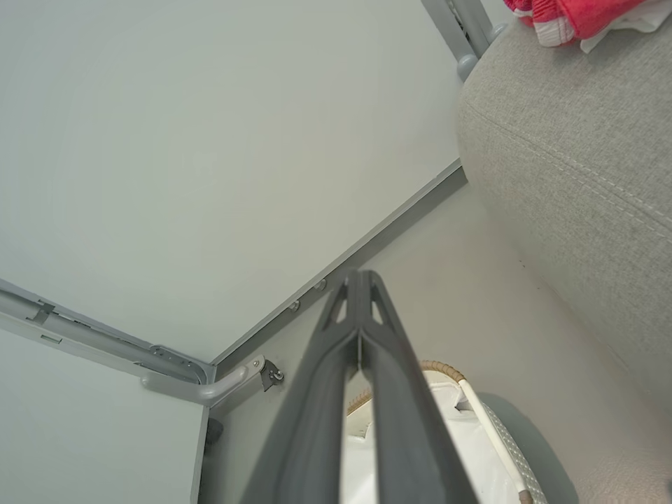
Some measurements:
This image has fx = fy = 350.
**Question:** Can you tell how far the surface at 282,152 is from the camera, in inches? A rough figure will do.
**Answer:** 27 inches from the camera.

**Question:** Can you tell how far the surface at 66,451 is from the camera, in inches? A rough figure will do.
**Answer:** 24 inches from the camera.

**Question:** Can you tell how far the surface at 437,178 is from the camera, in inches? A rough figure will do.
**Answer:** 30 inches from the camera.

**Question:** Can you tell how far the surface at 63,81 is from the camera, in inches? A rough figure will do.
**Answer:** 22 inches from the camera.

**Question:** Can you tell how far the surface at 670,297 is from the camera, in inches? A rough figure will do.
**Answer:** 7 inches from the camera.

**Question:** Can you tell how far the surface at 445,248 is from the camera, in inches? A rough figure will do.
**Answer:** 29 inches from the camera.

